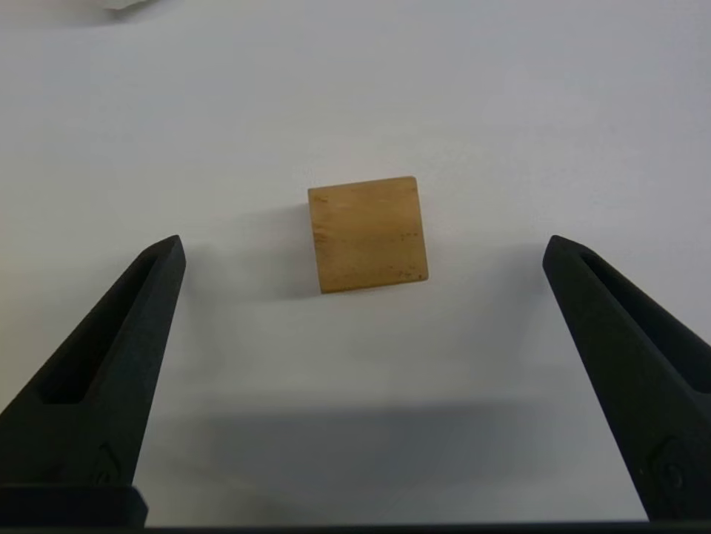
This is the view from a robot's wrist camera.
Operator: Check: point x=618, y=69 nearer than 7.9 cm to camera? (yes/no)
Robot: no
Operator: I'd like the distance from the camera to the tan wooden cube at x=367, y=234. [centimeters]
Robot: 12.4 cm
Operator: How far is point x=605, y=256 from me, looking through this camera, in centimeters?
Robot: 15.4 cm
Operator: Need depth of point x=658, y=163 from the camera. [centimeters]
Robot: 15.5 cm
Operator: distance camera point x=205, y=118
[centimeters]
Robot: 14.8 cm
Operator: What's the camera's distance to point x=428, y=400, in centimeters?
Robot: 15.4 cm
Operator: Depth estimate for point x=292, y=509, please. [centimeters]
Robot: 15.3 cm
